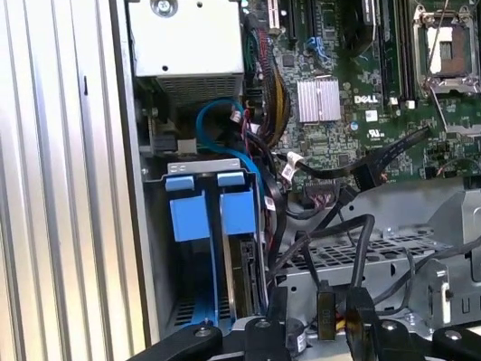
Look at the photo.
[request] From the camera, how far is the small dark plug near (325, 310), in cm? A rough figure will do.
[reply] About 16 centimeters.
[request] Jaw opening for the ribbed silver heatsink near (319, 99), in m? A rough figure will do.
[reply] Approximately 0.04 meters.
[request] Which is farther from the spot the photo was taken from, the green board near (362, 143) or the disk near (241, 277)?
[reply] My answer is the green board.
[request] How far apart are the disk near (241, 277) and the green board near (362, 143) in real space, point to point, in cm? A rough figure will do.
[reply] Approximately 21 centimeters.
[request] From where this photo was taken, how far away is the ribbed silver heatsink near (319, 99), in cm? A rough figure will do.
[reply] Roughly 36 centimeters from the viewpoint.
